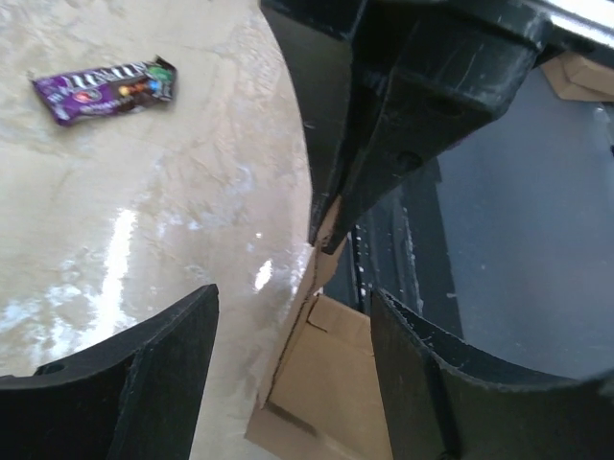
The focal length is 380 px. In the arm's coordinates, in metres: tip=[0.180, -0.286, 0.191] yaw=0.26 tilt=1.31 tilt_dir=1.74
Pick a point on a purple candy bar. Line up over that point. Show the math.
Purple candy bar: at (104, 91)
Spot straight below the gripper: (230, 355)
Offset right in the picture ≈ -0.137 m
Offset up in the picture ≈ 0.219 m
Picture right, in the arm's axes = (cos(yaw), sin(yaw)) = (cos(0.26), sin(0.26)) = (0.966, 0.257)
Picture up, in the arm's axes = (-sin(yaw), cos(yaw)) = (-0.257, 0.966)
Move = offset right × picture right + offset up × picture up = -0.137 × (0.966, 0.257) + 0.219 × (-0.257, 0.966) = (-0.189, 0.176) m
New position = tip + move = (0.180, -0.286) + (-0.189, 0.176) = (-0.009, -0.110) m
Distance to move = √((-0.189)² + 0.176²) = 0.258 m
Lined up before moving (within 0.02 m)? 0.258 ≥ 0.02, so no
